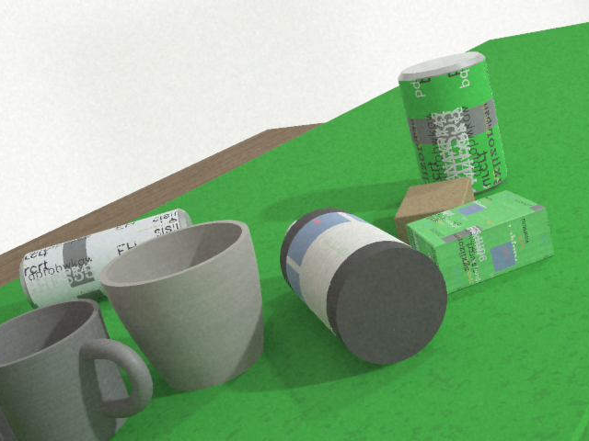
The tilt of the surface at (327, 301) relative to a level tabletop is 71°.
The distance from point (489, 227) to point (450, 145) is 15.7 cm.
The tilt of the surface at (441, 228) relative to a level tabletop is 0°.
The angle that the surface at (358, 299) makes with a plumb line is 0°.
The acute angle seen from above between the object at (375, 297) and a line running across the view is 73°.
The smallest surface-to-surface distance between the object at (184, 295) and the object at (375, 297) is 1.8 cm.
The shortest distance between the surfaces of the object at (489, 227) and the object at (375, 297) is 1.8 cm.
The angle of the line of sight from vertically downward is 73°.
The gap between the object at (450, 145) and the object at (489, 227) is 9.7 cm.
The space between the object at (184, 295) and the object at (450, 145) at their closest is 20.8 cm.
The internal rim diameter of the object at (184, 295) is 7.9 cm.
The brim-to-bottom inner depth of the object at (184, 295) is 6.9 cm.
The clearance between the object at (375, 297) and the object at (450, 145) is 13.1 cm.
